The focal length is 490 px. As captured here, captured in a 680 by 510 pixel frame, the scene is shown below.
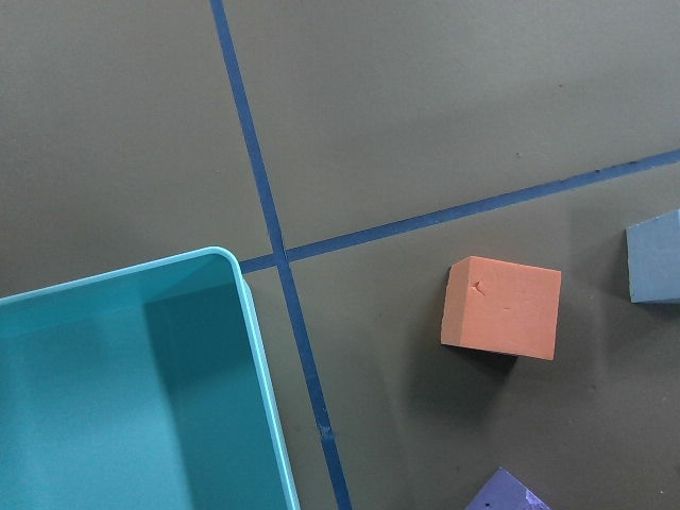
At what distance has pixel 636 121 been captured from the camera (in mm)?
412

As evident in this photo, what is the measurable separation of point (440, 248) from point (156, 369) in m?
0.23

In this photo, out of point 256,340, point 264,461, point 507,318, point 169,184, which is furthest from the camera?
point 169,184

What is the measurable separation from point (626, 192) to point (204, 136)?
34.5cm

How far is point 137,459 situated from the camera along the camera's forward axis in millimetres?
358

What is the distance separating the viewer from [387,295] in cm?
38.4

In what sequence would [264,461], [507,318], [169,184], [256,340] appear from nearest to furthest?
[256,340] → [507,318] → [264,461] → [169,184]

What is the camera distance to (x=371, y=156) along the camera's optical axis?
0.40m

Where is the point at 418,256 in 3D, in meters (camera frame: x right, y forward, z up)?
(0.061, 0.390, 0.001)

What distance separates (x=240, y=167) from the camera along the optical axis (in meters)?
0.39

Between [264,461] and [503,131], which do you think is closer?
[264,461]

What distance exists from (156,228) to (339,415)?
0.657 ft

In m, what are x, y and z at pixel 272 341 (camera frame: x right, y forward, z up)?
(-0.052, 0.376, -0.064)

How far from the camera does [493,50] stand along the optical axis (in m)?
0.41

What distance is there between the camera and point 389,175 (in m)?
0.40

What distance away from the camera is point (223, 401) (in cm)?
36.6

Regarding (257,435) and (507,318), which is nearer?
(507,318)

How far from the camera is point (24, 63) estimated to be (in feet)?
1.30

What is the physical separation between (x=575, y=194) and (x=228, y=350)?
0.988 ft

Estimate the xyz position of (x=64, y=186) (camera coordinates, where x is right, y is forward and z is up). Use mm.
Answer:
(-215, 384, 56)

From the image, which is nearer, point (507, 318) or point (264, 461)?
point (507, 318)

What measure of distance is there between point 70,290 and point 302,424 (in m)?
0.19

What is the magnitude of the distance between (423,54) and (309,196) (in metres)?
0.15
